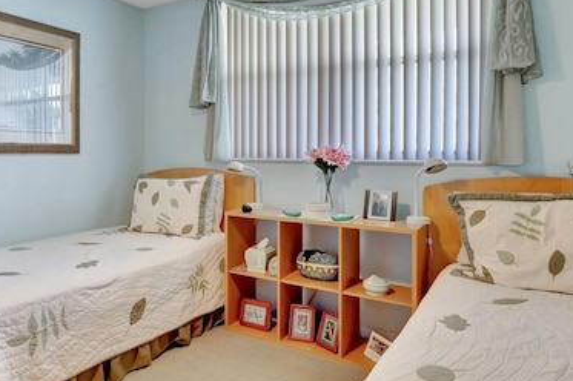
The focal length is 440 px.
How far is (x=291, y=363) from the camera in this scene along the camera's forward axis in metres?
2.46

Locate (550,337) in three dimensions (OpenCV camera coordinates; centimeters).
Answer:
(76, 43, 149)

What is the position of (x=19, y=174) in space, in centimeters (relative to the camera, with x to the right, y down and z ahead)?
(-170, -10, 254)

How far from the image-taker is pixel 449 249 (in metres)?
2.54

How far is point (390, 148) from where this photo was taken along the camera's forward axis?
2.72 m

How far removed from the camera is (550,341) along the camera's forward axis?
1451 millimetres

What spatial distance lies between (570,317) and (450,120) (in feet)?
4.00

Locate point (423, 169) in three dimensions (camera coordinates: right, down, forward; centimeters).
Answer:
(69, -12, 243)

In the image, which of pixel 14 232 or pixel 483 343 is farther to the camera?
pixel 14 232

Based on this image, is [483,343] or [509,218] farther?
[509,218]

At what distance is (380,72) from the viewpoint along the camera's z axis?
2.71 m

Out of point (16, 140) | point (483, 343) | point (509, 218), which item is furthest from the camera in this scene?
point (16, 140)

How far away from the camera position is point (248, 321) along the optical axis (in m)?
2.89

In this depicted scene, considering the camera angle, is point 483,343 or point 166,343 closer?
point 483,343

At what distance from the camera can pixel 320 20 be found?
2.85 m

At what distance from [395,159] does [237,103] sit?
1.18 meters

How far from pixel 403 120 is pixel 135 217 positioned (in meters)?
1.89

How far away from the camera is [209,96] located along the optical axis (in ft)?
10.2

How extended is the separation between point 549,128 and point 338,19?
1.29m

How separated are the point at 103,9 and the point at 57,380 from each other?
2579 mm

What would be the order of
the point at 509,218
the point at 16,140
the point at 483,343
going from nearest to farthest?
1. the point at 483,343
2. the point at 509,218
3. the point at 16,140

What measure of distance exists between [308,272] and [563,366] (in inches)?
59.9

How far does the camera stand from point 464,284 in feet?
6.69
